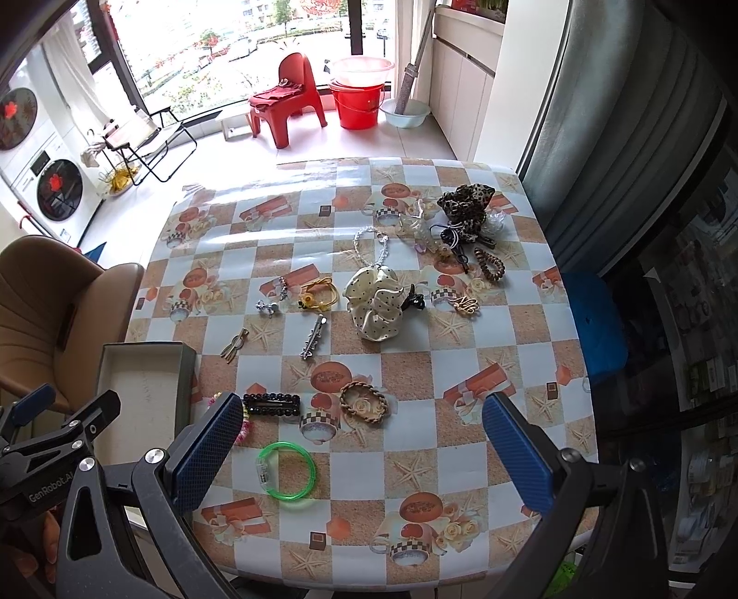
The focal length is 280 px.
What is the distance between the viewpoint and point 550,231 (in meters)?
0.528

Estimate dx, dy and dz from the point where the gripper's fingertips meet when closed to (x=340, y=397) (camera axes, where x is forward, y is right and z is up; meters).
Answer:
(0.219, -0.028, -0.067)

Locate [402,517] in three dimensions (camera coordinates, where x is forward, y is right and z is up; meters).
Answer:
(0.281, 0.050, -0.247)

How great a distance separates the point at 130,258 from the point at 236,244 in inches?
53.97

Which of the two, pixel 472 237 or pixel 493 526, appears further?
pixel 472 237

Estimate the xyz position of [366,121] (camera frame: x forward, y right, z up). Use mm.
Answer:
(1484, 28, 1214)

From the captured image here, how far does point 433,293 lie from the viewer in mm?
406

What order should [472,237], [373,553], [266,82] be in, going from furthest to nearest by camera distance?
[266,82]
[472,237]
[373,553]

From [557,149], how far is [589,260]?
35.1 centimetres

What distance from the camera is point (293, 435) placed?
0.330 metres

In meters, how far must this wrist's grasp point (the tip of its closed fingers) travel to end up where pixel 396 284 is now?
0.243

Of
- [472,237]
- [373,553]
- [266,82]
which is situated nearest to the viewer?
[373,553]

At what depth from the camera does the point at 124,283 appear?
59.9 cm

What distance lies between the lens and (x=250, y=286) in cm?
42.3

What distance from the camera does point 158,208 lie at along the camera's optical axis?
53.80 inches

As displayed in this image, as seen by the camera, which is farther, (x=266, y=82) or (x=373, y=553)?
(x=266, y=82)

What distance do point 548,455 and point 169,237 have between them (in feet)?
2.153

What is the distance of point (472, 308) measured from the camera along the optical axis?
39.1 cm

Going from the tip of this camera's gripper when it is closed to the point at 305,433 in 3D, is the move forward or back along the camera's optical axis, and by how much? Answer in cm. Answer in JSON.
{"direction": "forward", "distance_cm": 20.1}

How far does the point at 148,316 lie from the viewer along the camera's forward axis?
0.409 meters

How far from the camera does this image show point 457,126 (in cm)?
114.2

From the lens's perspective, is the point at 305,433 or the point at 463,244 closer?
the point at 305,433

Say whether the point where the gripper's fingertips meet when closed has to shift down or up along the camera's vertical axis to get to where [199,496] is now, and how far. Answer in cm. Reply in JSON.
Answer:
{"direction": "down", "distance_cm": 2.5}

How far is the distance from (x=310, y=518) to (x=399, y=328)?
0.278 metres

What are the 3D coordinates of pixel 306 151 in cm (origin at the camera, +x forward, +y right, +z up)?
(146.2, -32.4, 97.1)

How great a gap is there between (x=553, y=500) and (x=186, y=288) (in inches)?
20.85

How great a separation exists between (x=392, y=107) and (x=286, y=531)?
2054 mm
